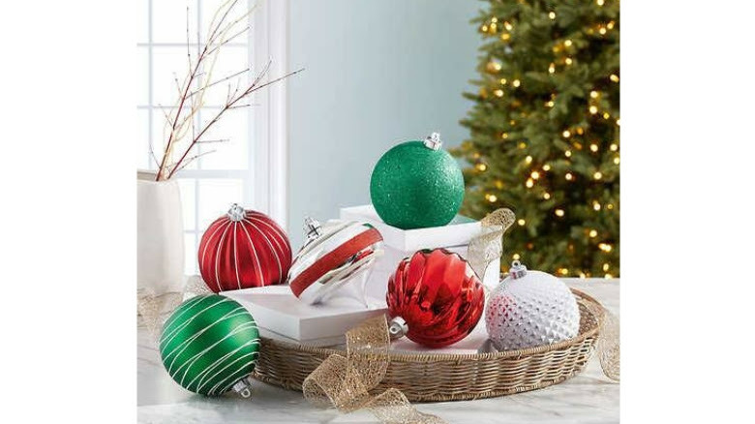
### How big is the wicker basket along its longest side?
My estimate is 1.5 feet.

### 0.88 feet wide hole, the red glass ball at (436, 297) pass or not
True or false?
True

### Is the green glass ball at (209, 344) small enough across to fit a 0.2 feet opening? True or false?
False

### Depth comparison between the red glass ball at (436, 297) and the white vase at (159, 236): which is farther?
The white vase sits farther back.

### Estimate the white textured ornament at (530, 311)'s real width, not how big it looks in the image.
About 0.4 feet.

